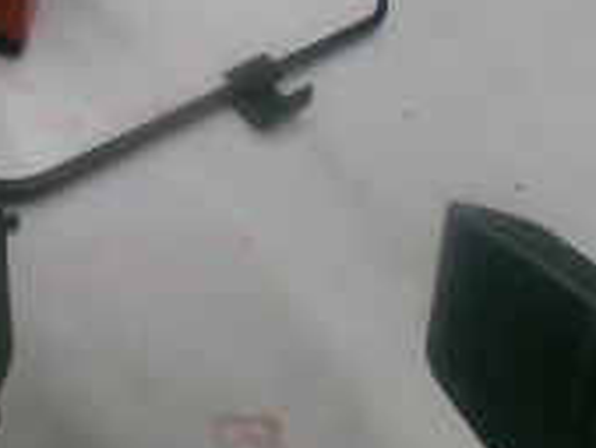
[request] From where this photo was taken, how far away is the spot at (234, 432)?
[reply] Approx. 150 mm.
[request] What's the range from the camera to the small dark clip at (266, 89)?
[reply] Approx. 202 mm.
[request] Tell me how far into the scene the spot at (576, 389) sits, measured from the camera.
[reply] Approx. 81 mm.
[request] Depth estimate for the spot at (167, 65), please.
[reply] Approx. 194 mm.
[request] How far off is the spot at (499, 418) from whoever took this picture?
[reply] Approx. 92 mm.
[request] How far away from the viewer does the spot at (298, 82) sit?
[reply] Approx. 216 mm.
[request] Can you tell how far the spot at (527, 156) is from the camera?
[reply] Approx. 242 mm.
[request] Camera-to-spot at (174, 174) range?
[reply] Approx. 179 mm.
